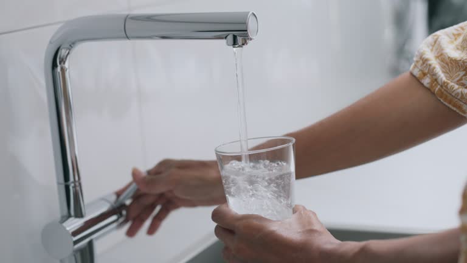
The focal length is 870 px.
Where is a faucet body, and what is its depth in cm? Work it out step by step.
Location: (62, 118)
Edge pixels: (44, 246), (160, 14)
Apparent size = sqrt((160 - 44)^2 + (246 - 14)^2) = 259 px
True size ≈ 27.5 cm
Distance from the camera = focal length * true size / apparent size = 870 * 27.5 / 259 = 92.4 cm
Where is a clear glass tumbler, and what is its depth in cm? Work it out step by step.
Location: (259, 176)
Edge pixels: (239, 140), (283, 218)
Apparent size = sqrt((283 - 239)^2 + (218 - 140)^2) = 90 px
True size ≈ 8.7 cm
Distance from the camera = focal length * true size / apparent size = 870 * 8.7 / 90 = 84.1 cm
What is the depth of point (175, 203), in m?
1.14
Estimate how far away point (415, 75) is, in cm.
108.3
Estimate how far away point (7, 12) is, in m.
0.94
